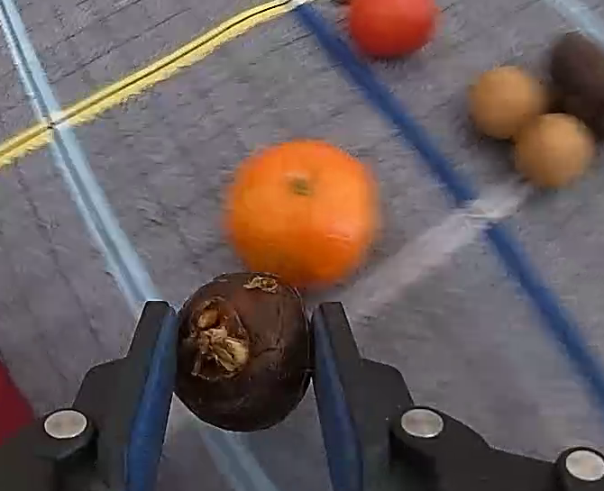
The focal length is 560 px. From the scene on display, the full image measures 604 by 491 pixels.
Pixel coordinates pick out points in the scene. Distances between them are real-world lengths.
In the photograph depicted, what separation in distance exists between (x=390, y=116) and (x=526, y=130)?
47mm

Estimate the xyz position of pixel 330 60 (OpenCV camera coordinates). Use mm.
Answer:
(11, -66, 193)

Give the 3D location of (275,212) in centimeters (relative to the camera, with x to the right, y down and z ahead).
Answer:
(-0.7, -0.8, 14.1)

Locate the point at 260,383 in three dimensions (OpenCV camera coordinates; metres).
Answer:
(-0.008, 0.029, 0.113)

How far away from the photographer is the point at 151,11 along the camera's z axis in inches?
7.99

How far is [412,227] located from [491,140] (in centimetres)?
4.4

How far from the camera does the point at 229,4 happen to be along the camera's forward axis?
0.665 feet

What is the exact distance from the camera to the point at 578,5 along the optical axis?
0.204 meters

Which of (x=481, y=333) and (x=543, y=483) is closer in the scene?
(x=543, y=483)

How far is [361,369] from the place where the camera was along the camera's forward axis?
93 mm

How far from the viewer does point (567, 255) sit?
6.63 inches

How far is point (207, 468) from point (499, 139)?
0.448 feet

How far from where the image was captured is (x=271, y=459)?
150 millimetres

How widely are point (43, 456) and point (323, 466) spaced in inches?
3.84

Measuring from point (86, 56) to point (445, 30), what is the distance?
5.56 inches

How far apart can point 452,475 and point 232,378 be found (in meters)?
0.056

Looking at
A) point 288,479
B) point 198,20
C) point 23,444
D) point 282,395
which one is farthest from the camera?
point 198,20

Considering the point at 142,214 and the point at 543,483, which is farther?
the point at 142,214

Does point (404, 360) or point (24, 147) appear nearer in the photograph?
point (404, 360)

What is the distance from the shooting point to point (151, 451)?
0.258ft

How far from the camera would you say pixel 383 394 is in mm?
87

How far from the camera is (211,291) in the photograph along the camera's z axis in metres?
0.121

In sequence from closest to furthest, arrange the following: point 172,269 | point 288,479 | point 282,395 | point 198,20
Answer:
point 282,395
point 288,479
point 172,269
point 198,20
